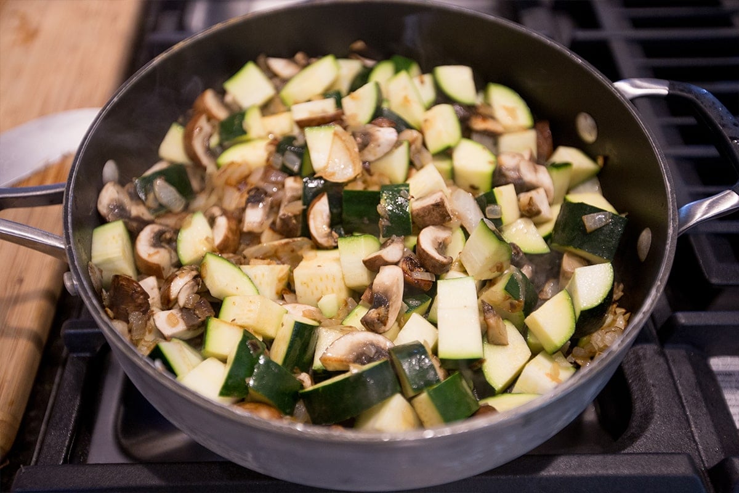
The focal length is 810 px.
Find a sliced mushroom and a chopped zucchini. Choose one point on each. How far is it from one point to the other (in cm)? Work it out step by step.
Sliced mushroom: at (355, 350), depth ≈ 39.5 cm
Chopped zucchini: at (350, 392), depth ≈ 36.9 cm
Gap in the image plane ≈ 1.6 cm
Depth gap = 39.5 - 36.9 = 2.6 cm
Total distance = √(gap in the image plane² + depth gap²) = √(1.6² + 2.6²) = 3.1 cm
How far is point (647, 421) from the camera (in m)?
0.422
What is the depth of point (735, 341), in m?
0.458
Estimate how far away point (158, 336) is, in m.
0.427
